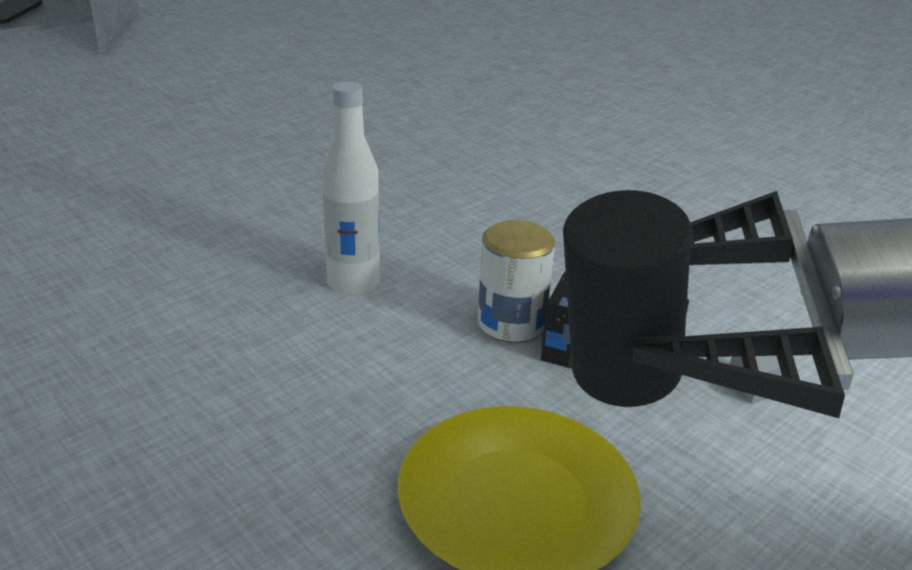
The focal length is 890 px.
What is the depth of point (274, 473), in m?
0.76
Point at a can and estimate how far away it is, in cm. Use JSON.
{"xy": [515, 280], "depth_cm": 88.0}
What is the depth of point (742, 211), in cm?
37.5
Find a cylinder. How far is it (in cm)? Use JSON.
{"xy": [625, 291], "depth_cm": 31.5}
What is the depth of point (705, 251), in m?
0.36
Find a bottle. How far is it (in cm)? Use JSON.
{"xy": [350, 198], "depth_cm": 92.8}
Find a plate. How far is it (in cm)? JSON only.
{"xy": [519, 491], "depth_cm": 74.3}
